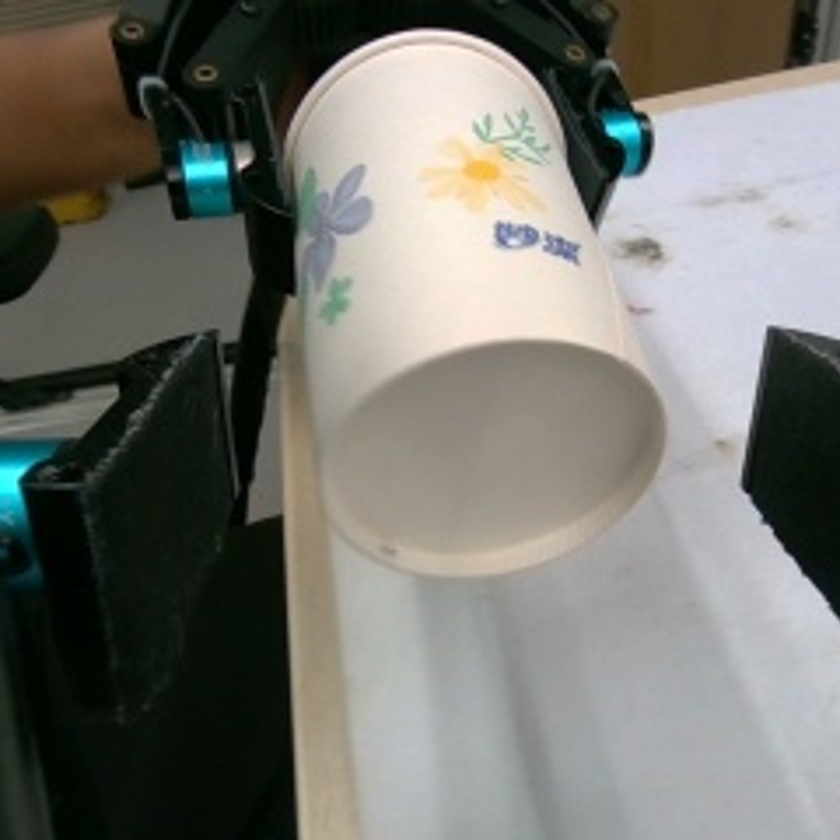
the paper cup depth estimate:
11 centimeters
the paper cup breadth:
5 centimeters
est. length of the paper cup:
10 centimeters
